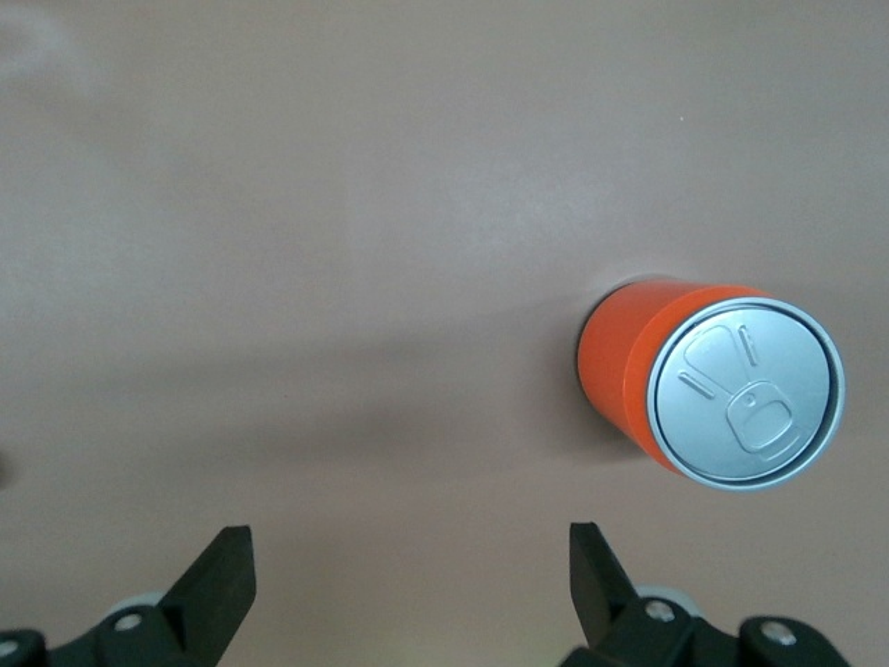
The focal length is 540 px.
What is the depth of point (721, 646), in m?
0.101
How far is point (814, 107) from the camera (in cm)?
60.6
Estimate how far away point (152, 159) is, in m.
0.613
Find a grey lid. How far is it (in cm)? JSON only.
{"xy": [748, 385], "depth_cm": 44.1}
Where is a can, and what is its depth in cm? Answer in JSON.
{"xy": [720, 378], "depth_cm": 44.1}
